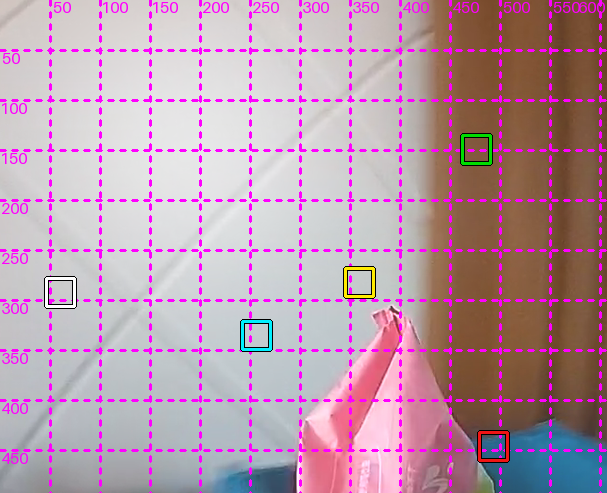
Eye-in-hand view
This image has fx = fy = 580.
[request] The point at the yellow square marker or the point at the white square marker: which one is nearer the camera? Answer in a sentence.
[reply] The point at the white square marker is closer.
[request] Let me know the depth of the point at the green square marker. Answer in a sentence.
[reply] The camera is 88.0 cm from the point at the green square marker.
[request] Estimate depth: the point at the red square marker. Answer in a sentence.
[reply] The camera is 61.8 cm from the point at the red square marker.
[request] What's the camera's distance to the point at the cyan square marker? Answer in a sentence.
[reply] The camera is 83.2 cm from the point at the cyan square marker.
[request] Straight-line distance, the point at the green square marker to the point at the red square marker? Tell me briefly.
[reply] Just about 46.9 cm.
